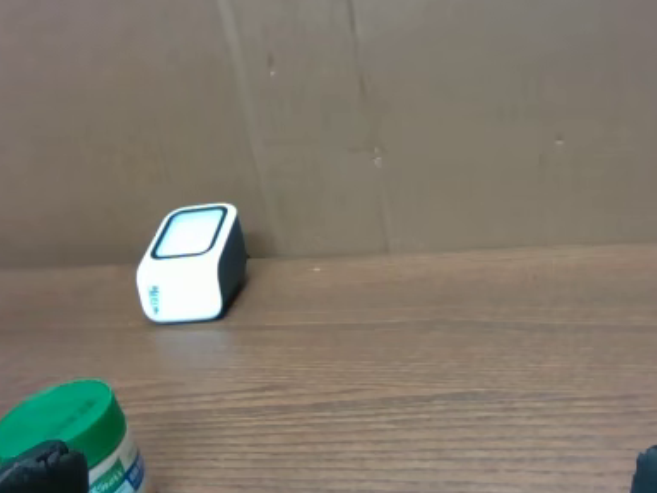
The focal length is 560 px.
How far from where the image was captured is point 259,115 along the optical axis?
650 mm

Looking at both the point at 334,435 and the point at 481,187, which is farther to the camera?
the point at 481,187

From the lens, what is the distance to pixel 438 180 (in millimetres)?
611

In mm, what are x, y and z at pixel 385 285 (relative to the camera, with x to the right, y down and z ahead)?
(61, 40, 577)

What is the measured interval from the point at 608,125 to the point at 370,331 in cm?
30.8

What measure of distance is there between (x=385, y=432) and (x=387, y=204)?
1.067ft

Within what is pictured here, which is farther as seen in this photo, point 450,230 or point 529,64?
point 450,230

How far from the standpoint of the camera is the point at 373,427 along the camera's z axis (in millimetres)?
377

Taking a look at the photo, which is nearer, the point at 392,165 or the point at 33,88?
the point at 392,165

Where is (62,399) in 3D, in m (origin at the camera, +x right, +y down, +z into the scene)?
(-0.155, 0.090, 0.333)

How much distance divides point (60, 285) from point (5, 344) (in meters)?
0.157

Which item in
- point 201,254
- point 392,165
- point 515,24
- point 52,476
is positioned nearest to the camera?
point 52,476

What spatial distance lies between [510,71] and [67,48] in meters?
0.525

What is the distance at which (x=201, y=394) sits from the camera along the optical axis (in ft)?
1.498

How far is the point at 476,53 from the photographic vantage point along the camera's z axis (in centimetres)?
54.4

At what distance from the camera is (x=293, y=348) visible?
49.5cm

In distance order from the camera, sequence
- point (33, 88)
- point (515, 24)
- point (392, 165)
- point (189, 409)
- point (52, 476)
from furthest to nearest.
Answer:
point (33, 88) > point (392, 165) > point (515, 24) > point (189, 409) > point (52, 476)

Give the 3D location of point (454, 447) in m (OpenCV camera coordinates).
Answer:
(0.080, 0.128, 0.344)

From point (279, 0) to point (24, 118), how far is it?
1.346ft

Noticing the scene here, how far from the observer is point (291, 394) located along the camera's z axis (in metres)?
0.432

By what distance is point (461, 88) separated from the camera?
562 mm

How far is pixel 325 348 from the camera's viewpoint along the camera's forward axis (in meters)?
0.484

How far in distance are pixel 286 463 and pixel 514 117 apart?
39.9 cm
